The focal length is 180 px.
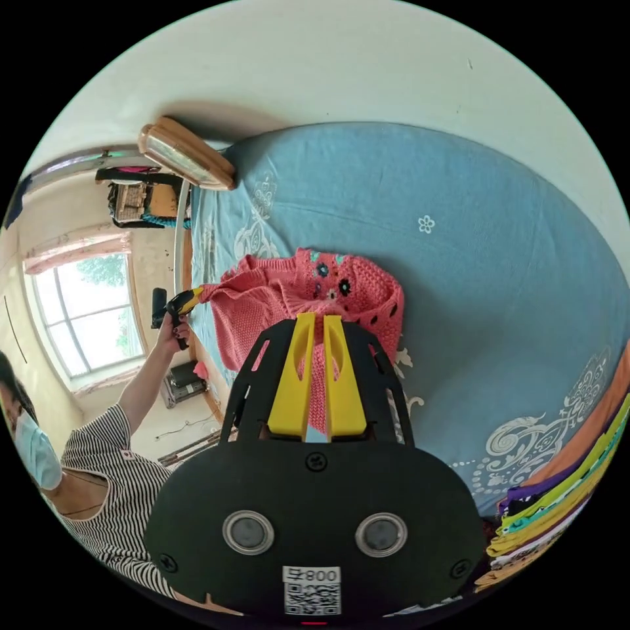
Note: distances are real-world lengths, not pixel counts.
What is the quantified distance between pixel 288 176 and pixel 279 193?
1.70 inches

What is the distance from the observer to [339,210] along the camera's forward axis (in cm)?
26.6

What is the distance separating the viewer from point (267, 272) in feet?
1.331

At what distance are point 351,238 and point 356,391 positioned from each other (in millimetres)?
252

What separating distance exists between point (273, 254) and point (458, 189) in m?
0.365

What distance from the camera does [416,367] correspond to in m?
0.247

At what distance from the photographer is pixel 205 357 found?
3.077 m

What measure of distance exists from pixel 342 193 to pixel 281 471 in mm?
328

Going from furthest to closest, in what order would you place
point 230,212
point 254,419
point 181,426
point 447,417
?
point 181,426, point 230,212, point 447,417, point 254,419

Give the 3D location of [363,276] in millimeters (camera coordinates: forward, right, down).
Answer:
(246, 64, -61)

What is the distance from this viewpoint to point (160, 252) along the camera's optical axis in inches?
80.03

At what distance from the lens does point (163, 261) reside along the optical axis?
2.146 metres

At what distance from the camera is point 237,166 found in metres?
0.411

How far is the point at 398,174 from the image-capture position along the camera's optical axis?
191 mm

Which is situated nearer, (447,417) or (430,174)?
(430,174)

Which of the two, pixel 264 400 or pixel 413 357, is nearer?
pixel 264 400

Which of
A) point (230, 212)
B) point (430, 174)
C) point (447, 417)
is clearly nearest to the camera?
point (430, 174)

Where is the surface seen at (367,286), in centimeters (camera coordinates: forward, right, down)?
(24.7, 7.0, -4.7)

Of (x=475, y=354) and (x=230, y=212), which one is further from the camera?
(x=230, y=212)

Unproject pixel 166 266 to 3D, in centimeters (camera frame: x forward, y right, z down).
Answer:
(221.8, -236.0, -84.3)

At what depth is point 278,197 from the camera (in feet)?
1.130

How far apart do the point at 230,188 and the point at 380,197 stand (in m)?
0.472
